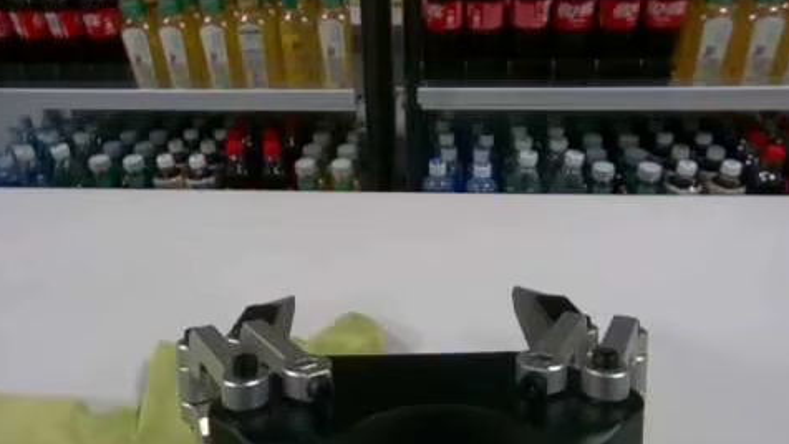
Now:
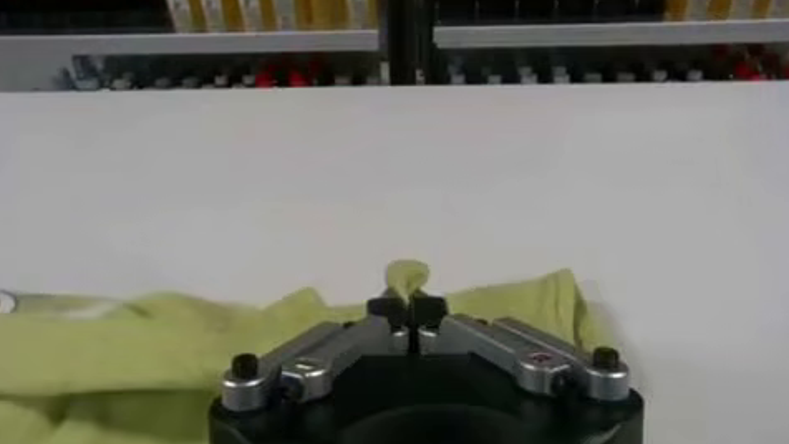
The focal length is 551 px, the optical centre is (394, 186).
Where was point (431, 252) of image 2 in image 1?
out of view
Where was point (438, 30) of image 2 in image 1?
[423, 90]
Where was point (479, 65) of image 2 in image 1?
[470, 122]
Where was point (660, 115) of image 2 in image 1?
[680, 245]
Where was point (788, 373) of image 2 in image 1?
out of view
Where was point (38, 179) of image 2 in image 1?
out of view
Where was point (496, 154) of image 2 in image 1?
[471, 309]
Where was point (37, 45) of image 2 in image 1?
out of view
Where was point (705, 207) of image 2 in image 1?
[752, 421]
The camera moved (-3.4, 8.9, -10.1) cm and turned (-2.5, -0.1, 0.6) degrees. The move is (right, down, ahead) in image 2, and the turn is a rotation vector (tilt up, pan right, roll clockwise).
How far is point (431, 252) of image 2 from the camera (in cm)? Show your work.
In image 1: out of view, so can't triangulate
Depth by eye ~ 35.1 cm
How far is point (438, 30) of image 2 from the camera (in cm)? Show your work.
In image 1: (423, 90)
Lens distortion: small
Corrected for the turn = (423, 90) rotated by (2.5, 0.1, -0.6) degrees = (423, 65)
Shift in y = 65 - 30 = 35 px
Pixels from centre = 65 - 186 = -121 px
Depth = (focal length * move down - pixels from centre * move ahead) / shift = (551 * 8.9 - (-121) * (-10.1)) / 35 = (4903.9 - 1222.1) / 35 = 3681.8 / 35 = 105.2 cm
